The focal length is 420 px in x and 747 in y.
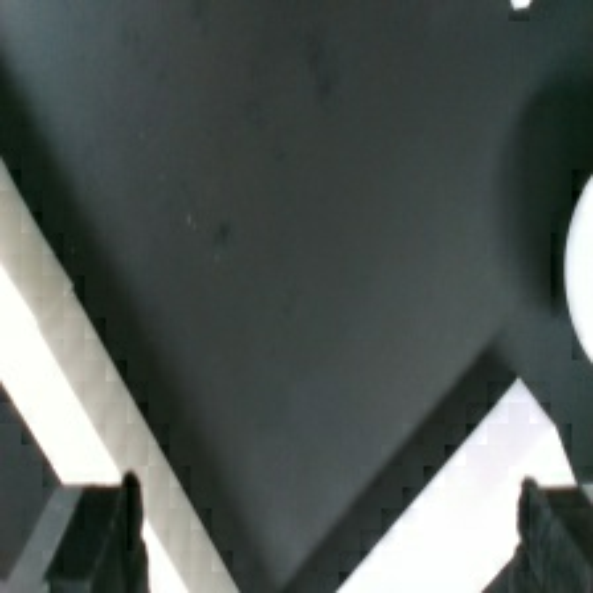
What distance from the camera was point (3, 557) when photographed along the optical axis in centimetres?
21.1

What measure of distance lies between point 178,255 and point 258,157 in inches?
1.75

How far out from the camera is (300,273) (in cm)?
19.5

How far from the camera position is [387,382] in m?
0.205

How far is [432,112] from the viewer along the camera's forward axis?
0.186m

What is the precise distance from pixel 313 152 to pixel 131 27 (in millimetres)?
82

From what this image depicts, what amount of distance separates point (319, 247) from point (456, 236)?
0.064 meters

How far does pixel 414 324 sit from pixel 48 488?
184 mm

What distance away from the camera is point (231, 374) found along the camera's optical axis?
0.660 ft

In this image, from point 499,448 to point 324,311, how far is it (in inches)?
3.45

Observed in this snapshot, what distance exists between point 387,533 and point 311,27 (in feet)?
0.474

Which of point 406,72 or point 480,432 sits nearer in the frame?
point 406,72

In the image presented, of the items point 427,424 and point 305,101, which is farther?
point 427,424

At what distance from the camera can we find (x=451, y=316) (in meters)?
0.201

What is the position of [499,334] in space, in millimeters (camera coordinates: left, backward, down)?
(-96, -204, 12)

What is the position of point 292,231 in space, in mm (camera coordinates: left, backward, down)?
(4, -192, -16)

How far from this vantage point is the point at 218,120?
18.2 cm

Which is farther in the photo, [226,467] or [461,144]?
[226,467]

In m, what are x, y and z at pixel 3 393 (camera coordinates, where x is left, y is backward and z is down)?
(0.140, -0.197, 0.027)

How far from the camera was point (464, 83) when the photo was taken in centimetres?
18.5

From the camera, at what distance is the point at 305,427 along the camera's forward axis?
20.7 centimetres
